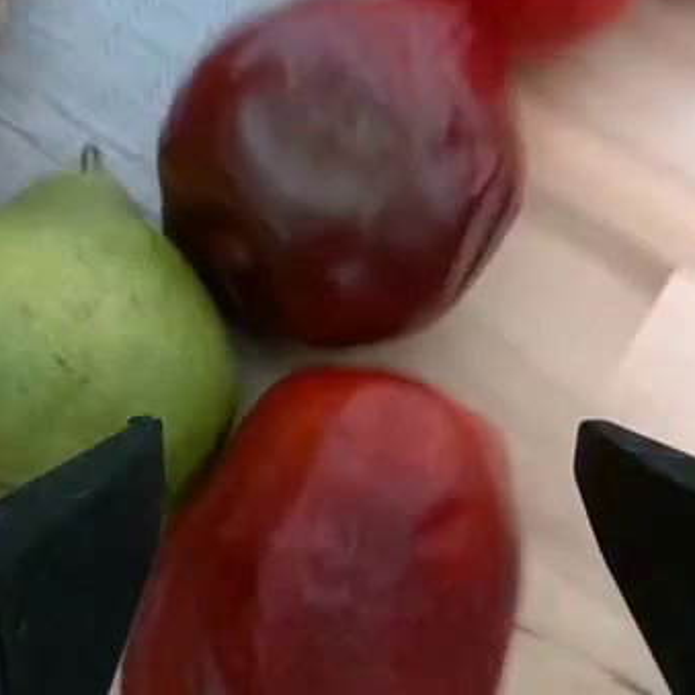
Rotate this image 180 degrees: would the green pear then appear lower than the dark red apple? no
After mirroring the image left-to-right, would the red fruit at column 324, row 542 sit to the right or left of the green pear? left
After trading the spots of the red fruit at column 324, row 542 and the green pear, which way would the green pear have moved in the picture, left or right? right
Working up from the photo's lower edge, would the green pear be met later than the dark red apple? no
